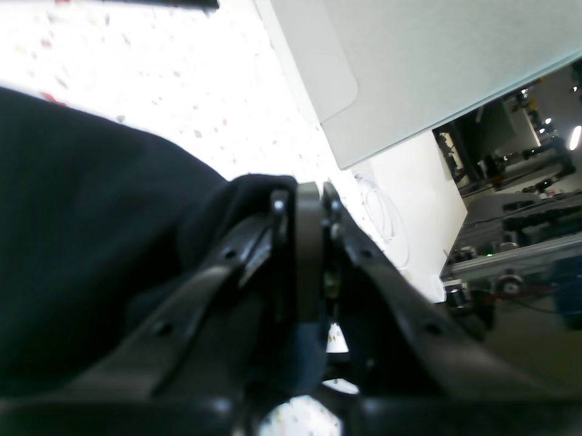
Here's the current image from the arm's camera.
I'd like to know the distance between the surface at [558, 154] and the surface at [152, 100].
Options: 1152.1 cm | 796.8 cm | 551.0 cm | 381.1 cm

381.1 cm

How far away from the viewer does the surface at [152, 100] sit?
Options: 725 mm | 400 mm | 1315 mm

400 mm

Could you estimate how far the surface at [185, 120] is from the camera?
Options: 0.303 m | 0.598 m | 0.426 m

0.426 m

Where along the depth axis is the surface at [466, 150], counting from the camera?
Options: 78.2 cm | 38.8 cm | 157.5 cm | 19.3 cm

157.5 cm

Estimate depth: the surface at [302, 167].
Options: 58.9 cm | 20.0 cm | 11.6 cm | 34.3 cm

58.9 cm

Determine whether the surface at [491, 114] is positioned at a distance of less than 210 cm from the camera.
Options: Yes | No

Yes

